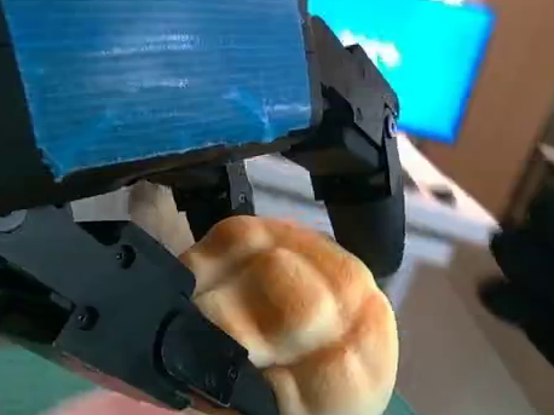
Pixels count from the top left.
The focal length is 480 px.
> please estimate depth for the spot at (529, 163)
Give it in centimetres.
That's 324.1 centimetres.
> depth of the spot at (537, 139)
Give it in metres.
It's roughly 3.218 metres from the lens.
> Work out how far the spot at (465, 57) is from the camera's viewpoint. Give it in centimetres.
Looks like 116.9 centimetres.
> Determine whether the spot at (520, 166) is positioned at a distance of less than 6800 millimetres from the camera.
yes
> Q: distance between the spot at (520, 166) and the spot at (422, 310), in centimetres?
About 163.5 centimetres apart.
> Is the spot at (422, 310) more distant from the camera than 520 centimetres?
no
